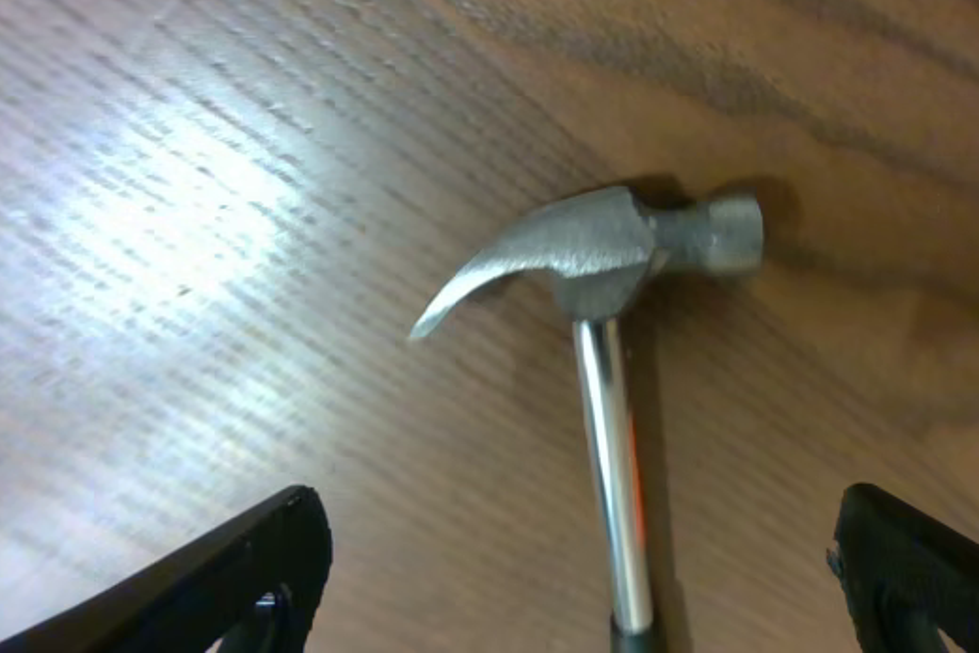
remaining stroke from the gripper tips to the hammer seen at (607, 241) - 3.5 centimetres
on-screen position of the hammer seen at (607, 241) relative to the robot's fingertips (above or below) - above
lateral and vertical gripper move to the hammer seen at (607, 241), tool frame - right by 0.7 centimetres; up by 3.6 centimetres
